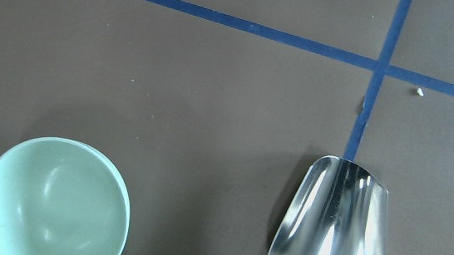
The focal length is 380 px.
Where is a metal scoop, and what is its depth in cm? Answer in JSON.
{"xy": [330, 231], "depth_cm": 33.3}
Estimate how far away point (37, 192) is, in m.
0.374
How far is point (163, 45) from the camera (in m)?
0.370
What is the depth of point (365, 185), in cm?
33.8
